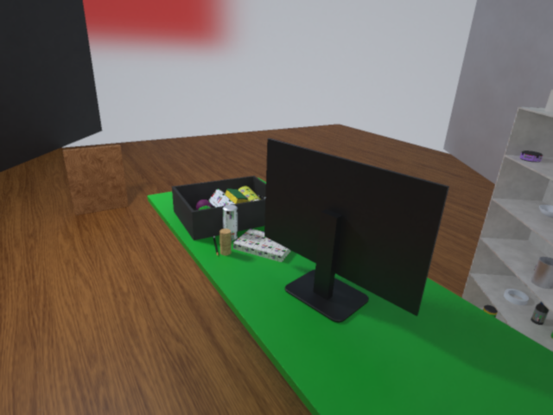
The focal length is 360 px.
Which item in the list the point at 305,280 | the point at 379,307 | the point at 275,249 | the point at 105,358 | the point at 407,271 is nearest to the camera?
the point at 407,271

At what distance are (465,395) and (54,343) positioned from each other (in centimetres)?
177.8

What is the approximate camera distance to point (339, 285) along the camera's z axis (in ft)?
3.78

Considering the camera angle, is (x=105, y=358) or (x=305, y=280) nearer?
(x=305, y=280)

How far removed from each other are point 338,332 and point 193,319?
118.0 cm

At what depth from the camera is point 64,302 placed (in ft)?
6.67

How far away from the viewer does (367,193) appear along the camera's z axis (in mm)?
917

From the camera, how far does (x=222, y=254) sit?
131.1 cm

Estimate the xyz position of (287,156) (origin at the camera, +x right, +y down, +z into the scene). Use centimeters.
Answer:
(3.2, -15.1, 108.4)

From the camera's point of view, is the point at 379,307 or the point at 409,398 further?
the point at 379,307

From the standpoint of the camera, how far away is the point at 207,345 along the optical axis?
1783 millimetres

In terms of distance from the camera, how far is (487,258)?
2.00 m

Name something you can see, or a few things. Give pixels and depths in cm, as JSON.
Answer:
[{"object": "can", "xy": [231, 220], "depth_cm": 137.1}, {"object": "cylinder", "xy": [225, 241], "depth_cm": 128.8}, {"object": "monitor", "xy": [352, 228], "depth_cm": 98.0}, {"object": "sponge", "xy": [236, 196], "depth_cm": 151.6}]

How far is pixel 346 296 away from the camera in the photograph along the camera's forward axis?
1.10m

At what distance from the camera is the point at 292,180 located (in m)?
1.09

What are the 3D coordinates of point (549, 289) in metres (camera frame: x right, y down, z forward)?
(1.151, 0.345, 1.535)

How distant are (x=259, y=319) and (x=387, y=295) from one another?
13.83 inches

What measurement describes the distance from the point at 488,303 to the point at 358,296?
144.3 centimetres
